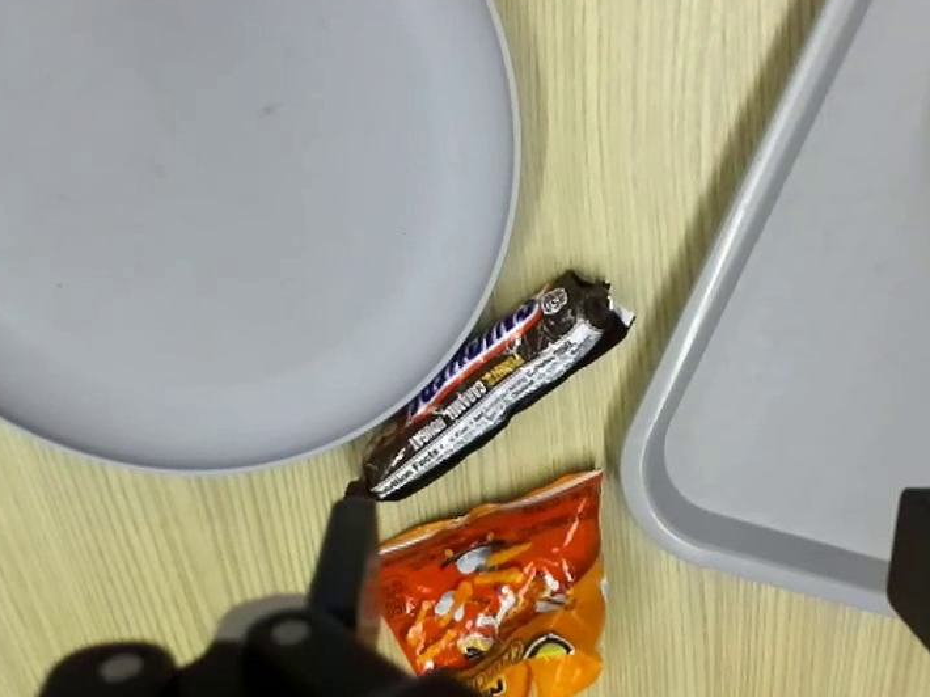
Do you know how wide the Snickers near <501, 389> is? Tell me briefly.
I'd say 34 mm.
Find the distance between the orange bag near <514, 584> and the camera. Tell me briefly.
402 mm from the camera.
What is the longest dimension of the Snickers near <501, 389>? Tell me briefly.
It's 125 mm long.
